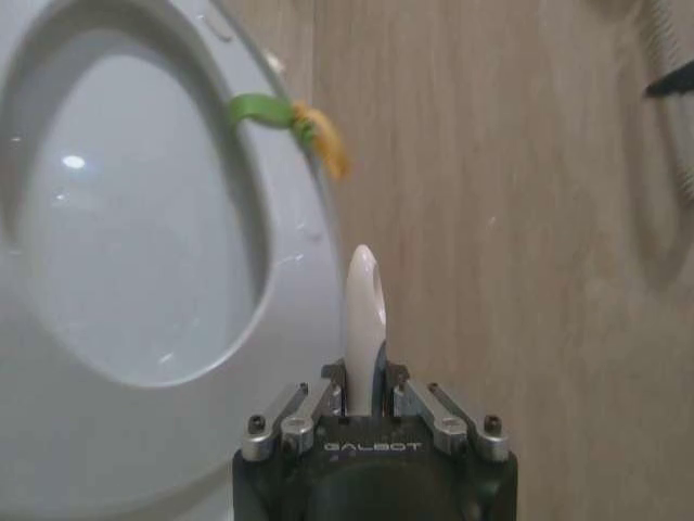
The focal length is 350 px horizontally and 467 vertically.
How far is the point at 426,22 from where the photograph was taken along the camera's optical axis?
74.3cm

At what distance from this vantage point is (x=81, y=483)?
0.765 ft

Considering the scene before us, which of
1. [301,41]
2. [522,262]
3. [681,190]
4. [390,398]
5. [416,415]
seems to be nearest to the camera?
[416,415]

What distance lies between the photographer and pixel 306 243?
374 mm

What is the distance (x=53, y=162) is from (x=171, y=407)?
18.5cm

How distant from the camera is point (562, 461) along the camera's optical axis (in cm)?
46.8

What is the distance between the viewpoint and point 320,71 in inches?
38.42

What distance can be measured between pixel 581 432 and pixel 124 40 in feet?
2.124

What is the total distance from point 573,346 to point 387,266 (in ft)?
1.122

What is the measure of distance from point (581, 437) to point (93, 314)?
0.563 metres

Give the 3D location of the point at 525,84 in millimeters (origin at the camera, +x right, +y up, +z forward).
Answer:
(295, 228, 580)

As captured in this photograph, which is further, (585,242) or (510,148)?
(510,148)

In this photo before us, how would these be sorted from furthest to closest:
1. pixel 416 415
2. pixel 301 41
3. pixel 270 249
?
pixel 301 41, pixel 270 249, pixel 416 415

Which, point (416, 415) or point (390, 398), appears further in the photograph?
point (390, 398)

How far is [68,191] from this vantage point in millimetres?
293

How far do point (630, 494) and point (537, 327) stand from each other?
0.594ft

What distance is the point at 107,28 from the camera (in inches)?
13.68

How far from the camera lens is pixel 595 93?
0.505m

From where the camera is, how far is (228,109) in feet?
1.277

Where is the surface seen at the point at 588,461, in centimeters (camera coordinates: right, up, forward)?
(31.2, -19.1, 45.0)

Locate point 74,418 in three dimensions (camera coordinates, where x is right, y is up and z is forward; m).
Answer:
(-0.176, -0.073, 0.224)

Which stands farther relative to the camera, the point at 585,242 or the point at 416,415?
the point at 585,242

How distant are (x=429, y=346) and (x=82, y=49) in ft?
1.844
